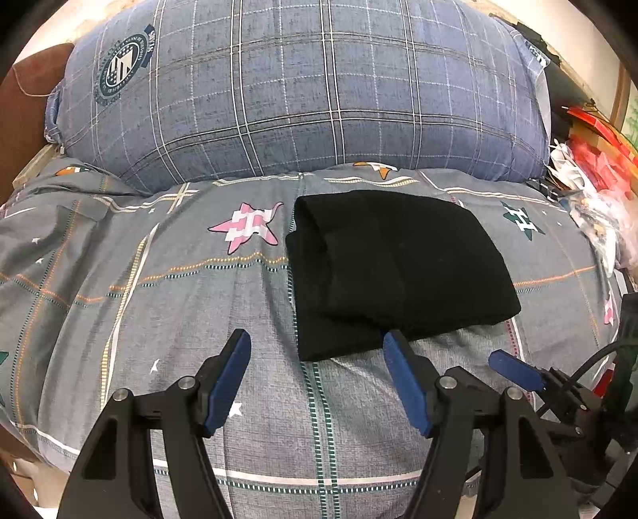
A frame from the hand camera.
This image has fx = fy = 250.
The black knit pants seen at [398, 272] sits 175 millimetres from the camera.
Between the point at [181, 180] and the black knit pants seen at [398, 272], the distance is 408 millimetres.
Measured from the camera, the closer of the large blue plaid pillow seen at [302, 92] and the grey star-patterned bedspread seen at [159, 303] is the grey star-patterned bedspread.
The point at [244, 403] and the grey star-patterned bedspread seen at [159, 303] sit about 137 millimetres from each other.
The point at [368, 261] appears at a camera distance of 181 millimetres.
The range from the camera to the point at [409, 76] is 314 millimetres.
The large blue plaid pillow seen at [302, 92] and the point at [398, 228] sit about 291 millimetres from each other.
